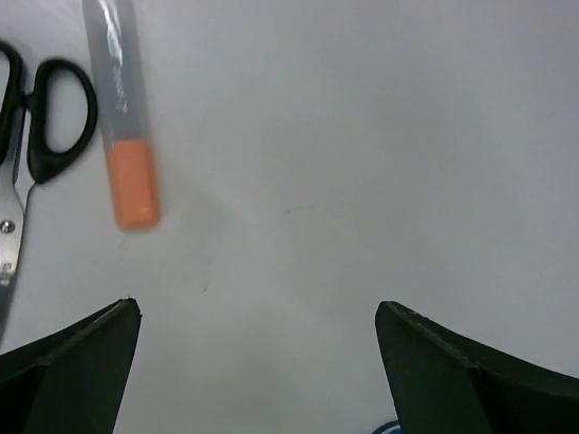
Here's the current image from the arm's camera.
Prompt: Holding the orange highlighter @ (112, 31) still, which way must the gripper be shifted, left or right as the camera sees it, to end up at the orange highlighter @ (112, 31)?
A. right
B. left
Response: B

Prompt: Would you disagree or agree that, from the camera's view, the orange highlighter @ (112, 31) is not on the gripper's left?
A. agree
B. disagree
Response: B

